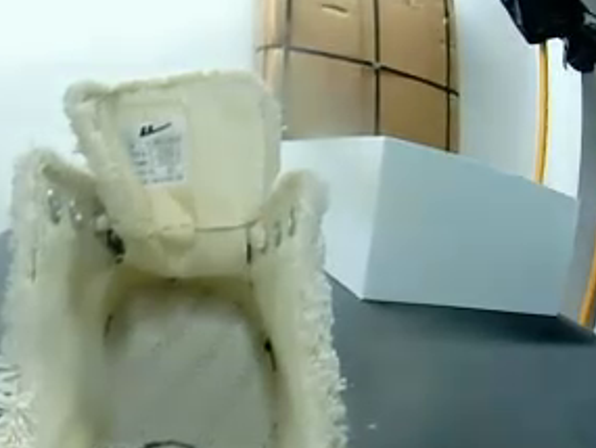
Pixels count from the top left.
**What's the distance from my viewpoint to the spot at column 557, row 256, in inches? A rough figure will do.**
17 inches.

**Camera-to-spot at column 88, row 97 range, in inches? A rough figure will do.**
6 inches.

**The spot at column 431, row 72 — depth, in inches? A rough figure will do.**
63 inches.

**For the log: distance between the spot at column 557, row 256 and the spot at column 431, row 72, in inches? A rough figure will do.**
53 inches.

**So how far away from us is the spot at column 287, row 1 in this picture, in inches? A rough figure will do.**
56 inches.

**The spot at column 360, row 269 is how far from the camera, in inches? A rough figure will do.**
15 inches.

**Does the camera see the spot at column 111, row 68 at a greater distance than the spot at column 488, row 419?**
Yes.

